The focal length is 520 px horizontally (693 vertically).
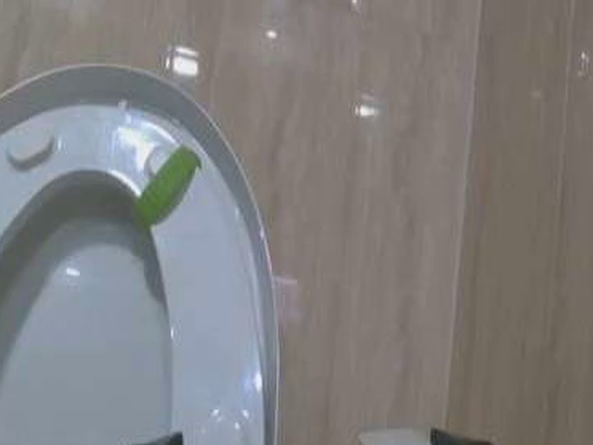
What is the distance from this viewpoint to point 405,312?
31.03 inches

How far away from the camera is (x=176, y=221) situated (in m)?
0.476

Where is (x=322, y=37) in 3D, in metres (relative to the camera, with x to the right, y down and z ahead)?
(0.040, -0.212, 0.830)

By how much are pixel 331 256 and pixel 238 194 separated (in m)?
0.317

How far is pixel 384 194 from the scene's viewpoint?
0.813 metres

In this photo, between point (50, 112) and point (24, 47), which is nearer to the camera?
point (50, 112)

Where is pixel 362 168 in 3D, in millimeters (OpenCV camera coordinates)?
(102, -59, 815)

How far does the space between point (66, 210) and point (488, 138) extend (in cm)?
58.4

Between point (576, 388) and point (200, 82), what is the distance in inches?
23.32

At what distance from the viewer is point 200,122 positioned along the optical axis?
0.532 metres

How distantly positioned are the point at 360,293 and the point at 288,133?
215 millimetres

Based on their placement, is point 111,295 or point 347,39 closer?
point 111,295

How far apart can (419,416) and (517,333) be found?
0.200 meters

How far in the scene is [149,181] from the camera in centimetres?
48.1

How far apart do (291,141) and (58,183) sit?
39.6 centimetres

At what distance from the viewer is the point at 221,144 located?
20.56 inches

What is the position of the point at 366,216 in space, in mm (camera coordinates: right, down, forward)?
(109, -3, 807)

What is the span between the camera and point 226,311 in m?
0.449

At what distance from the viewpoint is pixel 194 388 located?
16.58 inches

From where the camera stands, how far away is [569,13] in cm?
61.2

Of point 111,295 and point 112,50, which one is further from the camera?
point 112,50
